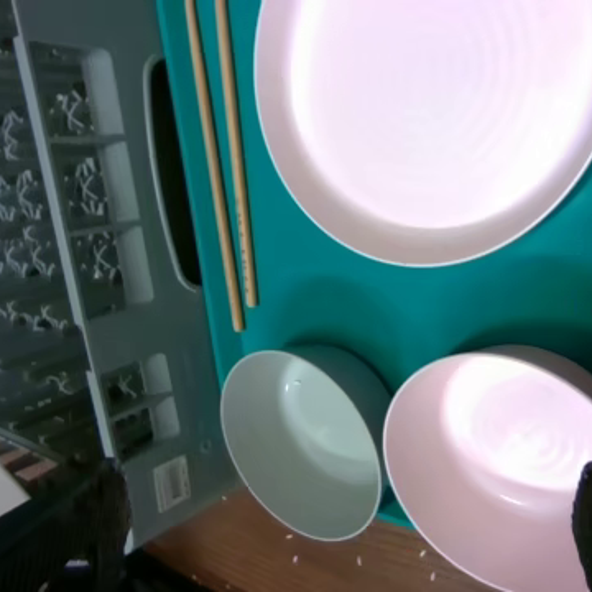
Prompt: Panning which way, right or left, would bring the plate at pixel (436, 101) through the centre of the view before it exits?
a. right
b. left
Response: a.

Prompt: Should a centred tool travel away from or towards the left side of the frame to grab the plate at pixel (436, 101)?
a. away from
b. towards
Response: a.

